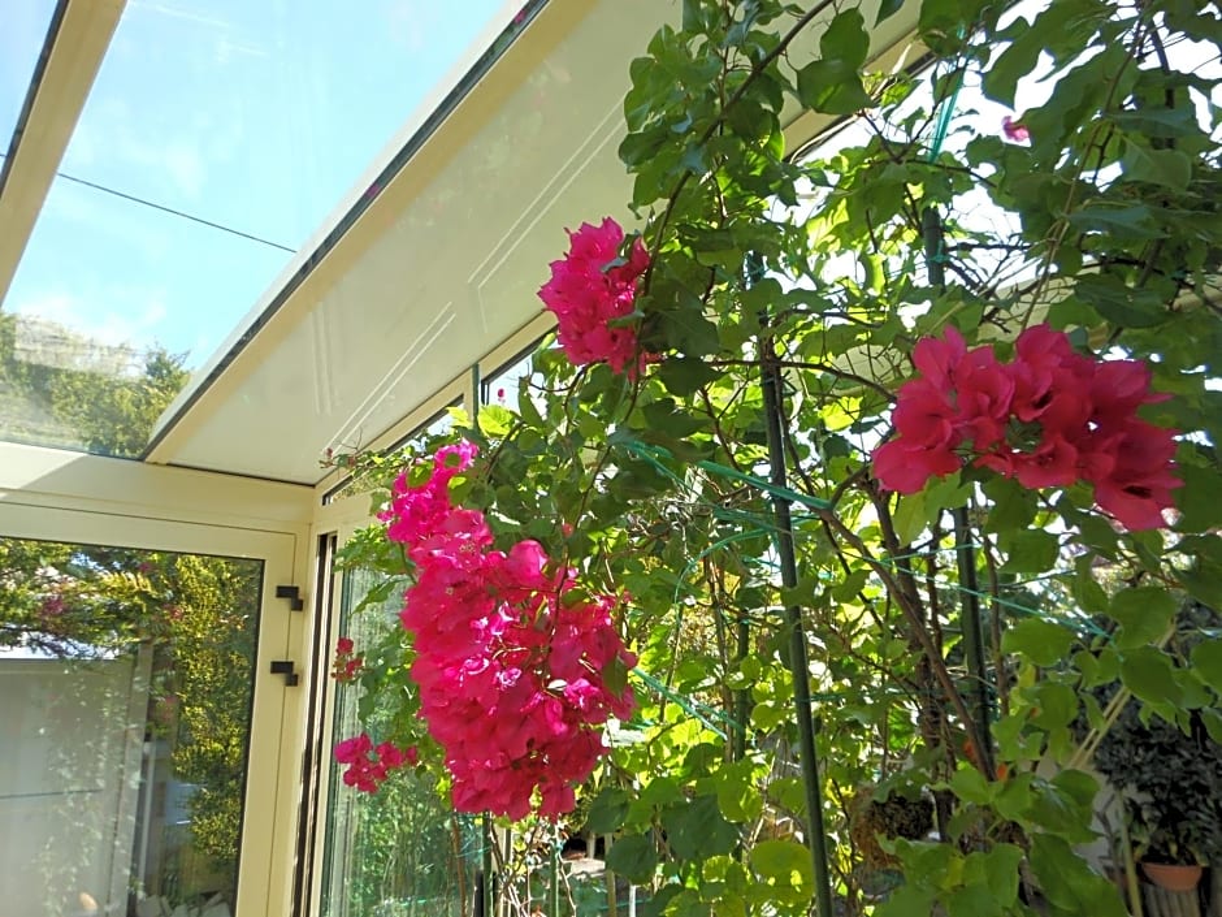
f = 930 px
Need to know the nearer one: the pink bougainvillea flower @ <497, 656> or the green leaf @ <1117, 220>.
The green leaf
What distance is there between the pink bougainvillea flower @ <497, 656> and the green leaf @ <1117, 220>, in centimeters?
77.3 cm
